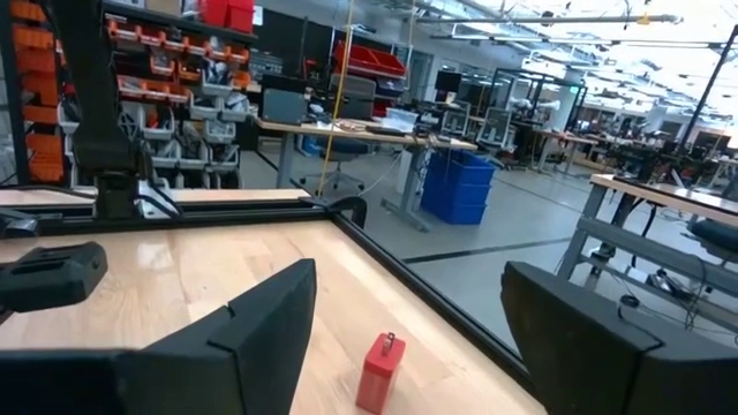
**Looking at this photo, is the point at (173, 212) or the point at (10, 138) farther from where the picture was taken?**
The point at (10, 138)

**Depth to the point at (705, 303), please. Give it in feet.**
About 7.4 ft

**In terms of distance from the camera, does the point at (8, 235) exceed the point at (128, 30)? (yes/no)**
No

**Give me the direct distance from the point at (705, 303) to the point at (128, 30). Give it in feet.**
About 11.8 ft

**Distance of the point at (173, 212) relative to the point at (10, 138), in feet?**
About 7.3 ft

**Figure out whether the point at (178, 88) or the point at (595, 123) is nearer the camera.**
The point at (178, 88)

